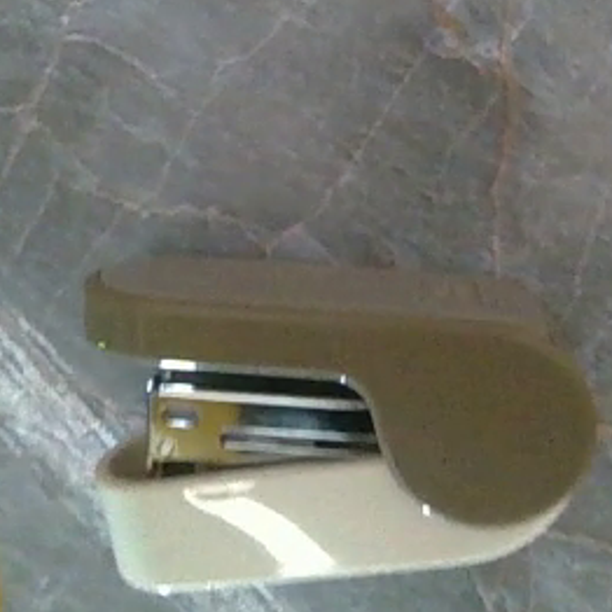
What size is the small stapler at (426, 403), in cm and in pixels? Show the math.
Physical size ≈ 5.6 cm
Opposite edges: (147, 426), (587, 391)
Apparent size = √((587 − 147)² + (426 − 391)²) = 441 px
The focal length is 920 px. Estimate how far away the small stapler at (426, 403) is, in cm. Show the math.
Depth = focal length × physical size ÷ apparent size = 920 × 5.6 ÷ 441 = 11.7 cm
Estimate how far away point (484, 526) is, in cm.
11.2
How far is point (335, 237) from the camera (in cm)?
13.4
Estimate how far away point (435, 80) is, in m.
0.130
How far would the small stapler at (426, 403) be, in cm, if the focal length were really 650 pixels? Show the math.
Depth = focal length × physical size ÷ apparent size = 650 × 5.6 ÷ 441 = 8.3 cm
